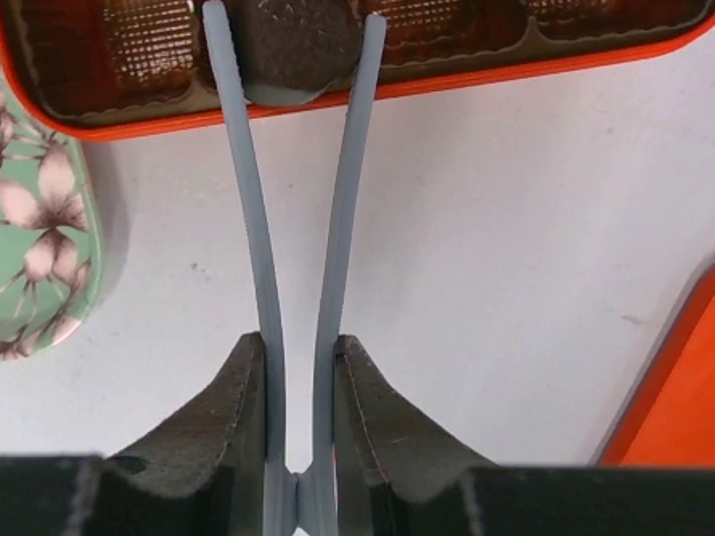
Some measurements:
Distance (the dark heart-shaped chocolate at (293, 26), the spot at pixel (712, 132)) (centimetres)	16
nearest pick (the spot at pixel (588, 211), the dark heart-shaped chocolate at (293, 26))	dark heart-shaped chocolate at (293, 26)
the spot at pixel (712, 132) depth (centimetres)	22
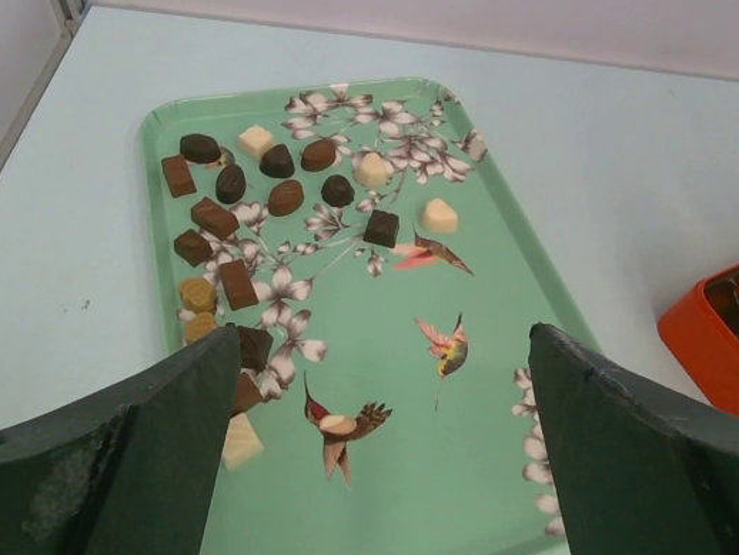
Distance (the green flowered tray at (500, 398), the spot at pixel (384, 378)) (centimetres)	8
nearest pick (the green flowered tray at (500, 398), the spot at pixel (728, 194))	green flowered tray at (500, 398)
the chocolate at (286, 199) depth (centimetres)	47
